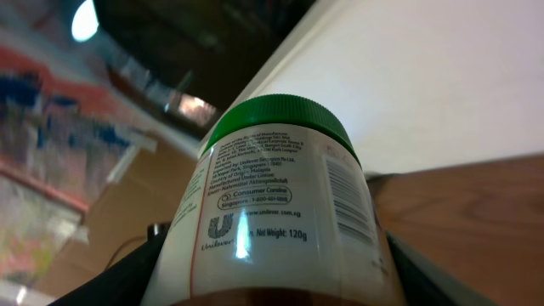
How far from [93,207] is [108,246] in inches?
6.69

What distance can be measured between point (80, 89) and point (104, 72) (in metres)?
0.128

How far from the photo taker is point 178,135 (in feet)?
4.363

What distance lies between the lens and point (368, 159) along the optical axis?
639 millimetres

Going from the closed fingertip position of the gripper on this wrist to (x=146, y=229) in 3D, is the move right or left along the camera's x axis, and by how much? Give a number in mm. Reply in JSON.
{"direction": "left", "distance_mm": 533}

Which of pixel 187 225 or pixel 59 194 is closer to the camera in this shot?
pixel 187 225

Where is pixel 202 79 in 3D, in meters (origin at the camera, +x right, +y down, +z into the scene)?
(-0.345, -0.374, 1.426)

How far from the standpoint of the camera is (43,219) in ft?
3.485

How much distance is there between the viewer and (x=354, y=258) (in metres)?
0.062

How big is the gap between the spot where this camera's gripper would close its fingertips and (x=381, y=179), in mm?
632

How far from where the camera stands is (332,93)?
1.676ft

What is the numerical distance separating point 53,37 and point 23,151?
509mm

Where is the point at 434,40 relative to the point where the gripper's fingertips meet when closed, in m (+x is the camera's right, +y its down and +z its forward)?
(0.205, -0.173, 0.244)

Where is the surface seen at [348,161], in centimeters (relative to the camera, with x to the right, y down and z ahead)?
(2.5, 0.3, 8.7)

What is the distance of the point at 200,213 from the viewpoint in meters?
0.072

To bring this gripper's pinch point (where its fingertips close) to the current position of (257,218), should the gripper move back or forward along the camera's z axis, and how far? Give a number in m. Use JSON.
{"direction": "back", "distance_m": 0.030}

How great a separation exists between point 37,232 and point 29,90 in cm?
57.4

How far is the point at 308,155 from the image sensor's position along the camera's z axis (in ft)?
0.262

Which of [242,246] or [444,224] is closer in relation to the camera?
[242,246]

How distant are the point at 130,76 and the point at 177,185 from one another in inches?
22.04

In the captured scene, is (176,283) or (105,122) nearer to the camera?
(176,283)

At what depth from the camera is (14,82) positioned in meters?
1.104

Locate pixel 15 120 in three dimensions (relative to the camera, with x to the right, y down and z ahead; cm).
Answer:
(-100.9, -12.5, 108.6)

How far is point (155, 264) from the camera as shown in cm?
7.0

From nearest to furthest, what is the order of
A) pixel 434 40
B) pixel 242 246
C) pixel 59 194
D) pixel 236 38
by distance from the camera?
pixel 242 246 → pixel 434 40 → pixel 59 194 → pixel 236 38

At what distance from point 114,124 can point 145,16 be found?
568 millimetres

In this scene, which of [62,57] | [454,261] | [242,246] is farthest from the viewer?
[62,57]
